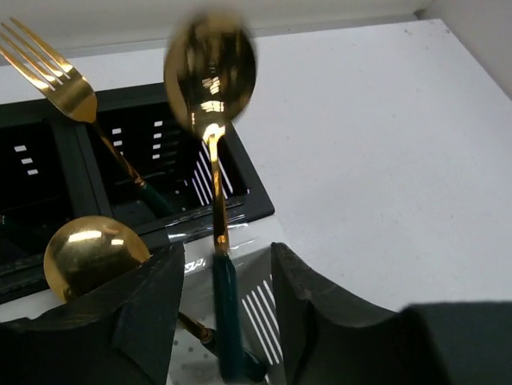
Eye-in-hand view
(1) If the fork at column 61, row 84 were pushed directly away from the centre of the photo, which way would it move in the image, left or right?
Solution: left
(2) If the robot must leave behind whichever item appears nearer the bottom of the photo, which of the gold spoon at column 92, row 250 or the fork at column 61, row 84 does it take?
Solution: the fork
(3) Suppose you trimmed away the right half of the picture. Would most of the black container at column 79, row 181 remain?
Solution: yes
